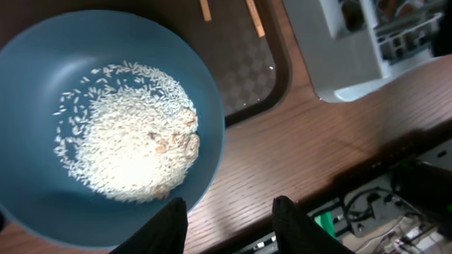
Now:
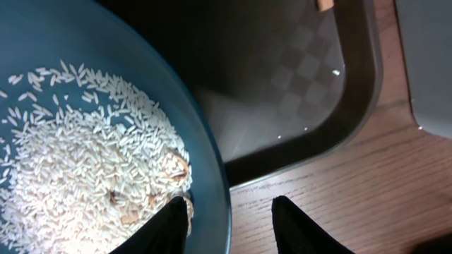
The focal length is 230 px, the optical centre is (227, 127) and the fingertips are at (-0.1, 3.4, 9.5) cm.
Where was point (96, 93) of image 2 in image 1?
[143, 77]
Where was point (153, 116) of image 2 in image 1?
[175, 89]
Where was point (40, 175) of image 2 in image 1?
[107, 125]
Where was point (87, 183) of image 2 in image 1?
[137, 127]
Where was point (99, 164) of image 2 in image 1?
[144, 115]
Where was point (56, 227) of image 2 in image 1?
[114, 158]
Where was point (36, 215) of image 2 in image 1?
[101, 152]
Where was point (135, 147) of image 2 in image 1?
[165, 107]
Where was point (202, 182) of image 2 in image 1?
[205, 126]
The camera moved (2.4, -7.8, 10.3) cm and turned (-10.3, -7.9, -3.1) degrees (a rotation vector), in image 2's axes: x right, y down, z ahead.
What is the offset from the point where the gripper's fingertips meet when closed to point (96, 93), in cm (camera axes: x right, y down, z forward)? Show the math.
Same point in image 1: (143, 77)
Lens distortion: small
Without the rotation = (143, 77) rotated by (10.3, 7.9, 3.1) degrees = (178, 31)
Shift in x = 178 - 96 = 82 px
Pixels from centre = 178 - 227 = -49 px
Depth = (focal length · move right - pixels from centre · move ahead) / shift = (230 · 2.4 - (-49) · 10.3) / 82 = (552 - (-504.7)) / 82 = 1056.7 / 82 = 12.9 cm
Right of the camera = (x - centre x) · depth / focal length = (96 - 227) · 12.9 / 230 = -7.3 cm
Down from the camera = (y - centre y) · depth / focal length = (93 - 127) · 12.9 / 230 = -1.9 cm
Offset = (right, down, depth) - fingertips = (-7.3, -1.9, 12.9) - (-0.1, 3.4, 9.5) = (-7.2, -5.3, 3.4) cm
Is that point where the fingertips would close? no
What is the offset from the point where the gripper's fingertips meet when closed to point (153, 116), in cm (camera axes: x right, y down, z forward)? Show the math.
Same point in image 1: (175, 89)
Lens distortion: small
Without the rotation = (175, 89) rotated by (10.3, 7.9, 3.1) degrees = (209, 44)
Shift in y = 44 - 116 = -72 px
Pixels from centre = 44 - 127 = -83 px
Depth = (focal length · move down - pixels from centre · move ahead) / shift = (230 · (-7.8) - (-83) · 10.3) / (-72) = (-1794 - (-854.9)) / (-72) = -939.1 / (-72) = 13.0 cm
Right of the camera = (x - centre x) · depth / focal length = (153 - 227) · 13.0 / 230 = -4.2 cm
Down from the camera = (y - centre y) · depth / focal length = (116 - 127) · 13.0 / 230 = -0.6 cm
Offset = (right, down, depth) - fingertips = (-4.2, -0.6, 13.0) - (-0.1, 3.4, 9.5) = (-4.1, -4.0, 3.5) cm
Is that point where the fingertips would close? no
